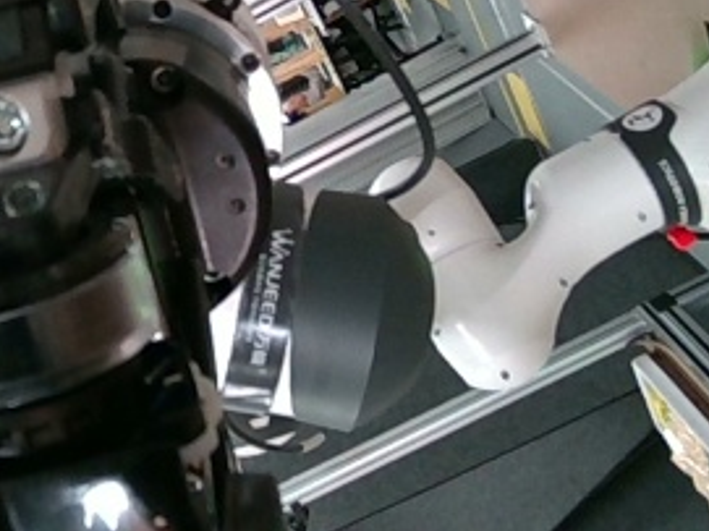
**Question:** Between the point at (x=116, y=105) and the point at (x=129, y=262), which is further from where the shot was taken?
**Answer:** the point at (x=116, y=105)

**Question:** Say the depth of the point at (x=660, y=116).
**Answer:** 1031 mm

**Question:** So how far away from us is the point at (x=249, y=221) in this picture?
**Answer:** 285 mm

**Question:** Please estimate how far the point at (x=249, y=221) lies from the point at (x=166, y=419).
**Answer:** 156 mm

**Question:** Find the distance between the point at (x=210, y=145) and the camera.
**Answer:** 284 mm

